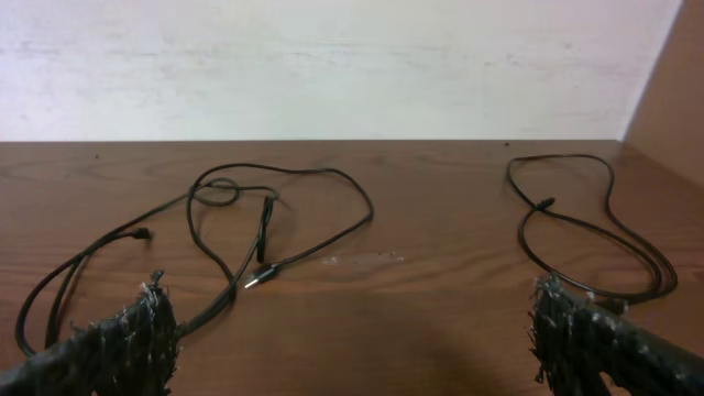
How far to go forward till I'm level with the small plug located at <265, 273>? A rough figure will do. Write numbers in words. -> Eight inches
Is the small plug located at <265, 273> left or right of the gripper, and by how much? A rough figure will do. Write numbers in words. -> Three inches left
